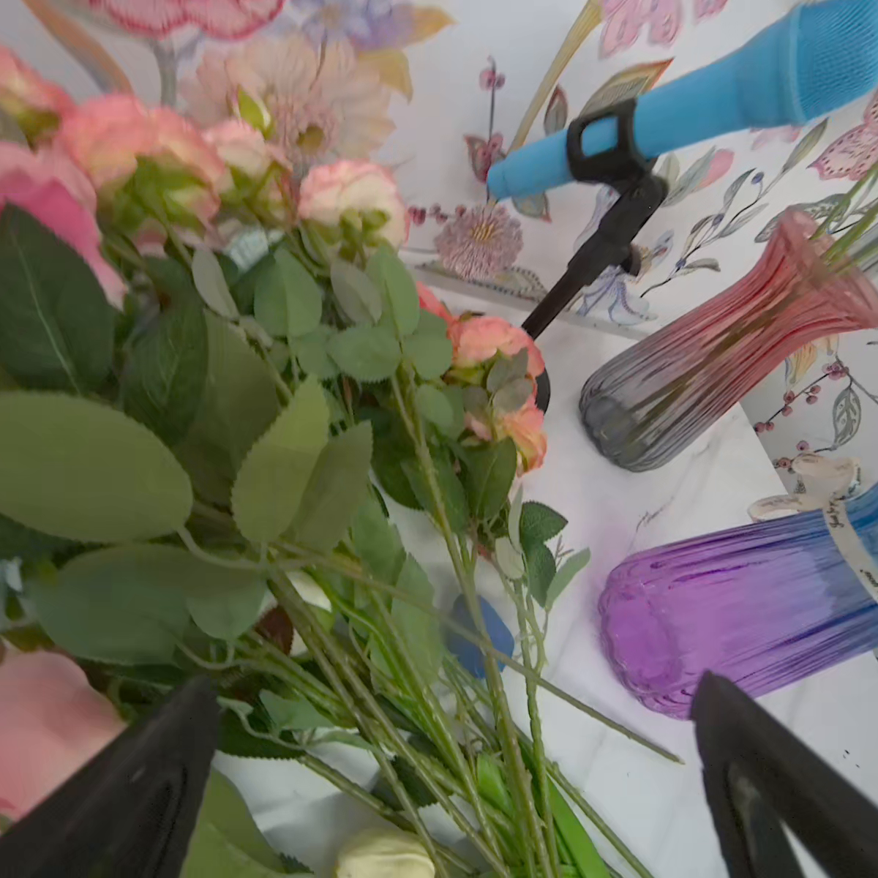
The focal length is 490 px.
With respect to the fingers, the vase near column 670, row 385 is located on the right.
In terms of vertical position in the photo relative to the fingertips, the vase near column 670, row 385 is further up.
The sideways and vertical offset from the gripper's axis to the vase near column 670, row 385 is 17.6 centimeters right and 6.6 centimeters down.
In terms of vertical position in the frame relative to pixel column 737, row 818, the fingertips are further up.
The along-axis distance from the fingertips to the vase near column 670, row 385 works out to 31.3 centimeters.
